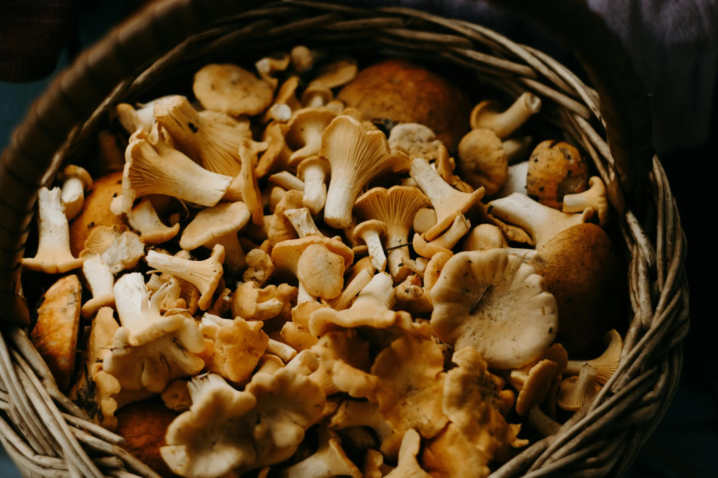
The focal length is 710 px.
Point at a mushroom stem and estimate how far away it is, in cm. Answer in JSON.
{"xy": [51, 236], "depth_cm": 41.1}
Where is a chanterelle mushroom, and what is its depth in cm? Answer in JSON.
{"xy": [493, 308], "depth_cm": 36.6}
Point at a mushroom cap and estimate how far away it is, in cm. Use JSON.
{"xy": [410, 98], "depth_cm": 46.7}
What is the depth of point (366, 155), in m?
0.42
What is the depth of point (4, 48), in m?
0.51
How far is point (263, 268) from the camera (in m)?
0.40
